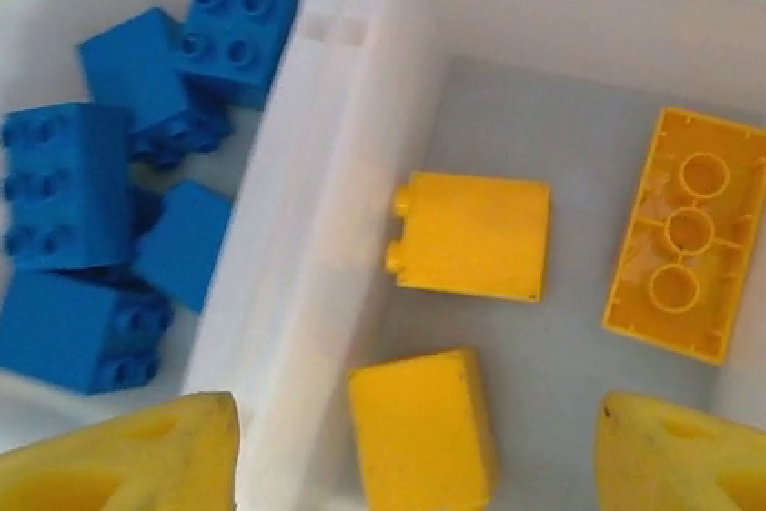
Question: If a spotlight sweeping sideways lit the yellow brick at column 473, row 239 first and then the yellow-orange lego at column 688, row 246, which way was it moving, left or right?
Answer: right

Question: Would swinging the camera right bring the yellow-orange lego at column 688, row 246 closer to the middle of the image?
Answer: yes

